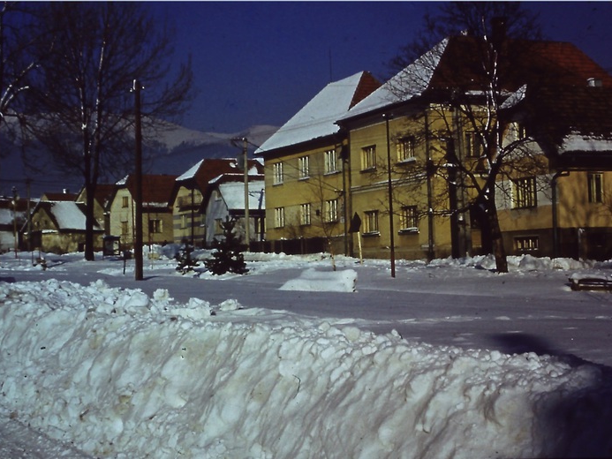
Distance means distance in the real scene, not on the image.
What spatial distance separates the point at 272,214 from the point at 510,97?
27.2 metres

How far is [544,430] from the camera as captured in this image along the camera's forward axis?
15.5ft

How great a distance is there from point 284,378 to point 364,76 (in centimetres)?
4468

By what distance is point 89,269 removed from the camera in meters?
33.4

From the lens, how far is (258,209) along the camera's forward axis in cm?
6713

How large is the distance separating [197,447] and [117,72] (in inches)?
1331

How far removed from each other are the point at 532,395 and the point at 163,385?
464 centimetres

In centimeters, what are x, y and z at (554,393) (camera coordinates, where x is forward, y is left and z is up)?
(498, -162, -107)

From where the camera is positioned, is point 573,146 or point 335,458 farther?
point 573,146

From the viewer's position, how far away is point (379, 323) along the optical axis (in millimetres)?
12294

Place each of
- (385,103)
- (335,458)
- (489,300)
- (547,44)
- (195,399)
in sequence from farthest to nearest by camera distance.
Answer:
(385,103)
(547,44)
(489,300)
(195,399)
(335,458)

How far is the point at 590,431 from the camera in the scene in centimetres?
448

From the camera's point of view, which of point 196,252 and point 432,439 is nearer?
point 432,439

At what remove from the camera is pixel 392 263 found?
1040 inches

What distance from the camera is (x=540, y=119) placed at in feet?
84.2

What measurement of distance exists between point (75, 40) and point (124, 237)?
36751 mm

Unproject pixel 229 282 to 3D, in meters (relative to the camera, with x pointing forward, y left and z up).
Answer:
(23.71, 2.41, -1.67)

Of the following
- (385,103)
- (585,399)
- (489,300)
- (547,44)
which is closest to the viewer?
(585,399)

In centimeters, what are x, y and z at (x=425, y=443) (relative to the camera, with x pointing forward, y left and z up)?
(531, -83, -150)

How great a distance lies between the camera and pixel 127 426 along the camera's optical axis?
26.9 ft

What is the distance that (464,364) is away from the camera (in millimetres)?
5891

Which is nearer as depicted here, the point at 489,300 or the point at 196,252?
the point at 489,300

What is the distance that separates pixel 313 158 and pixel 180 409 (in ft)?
138
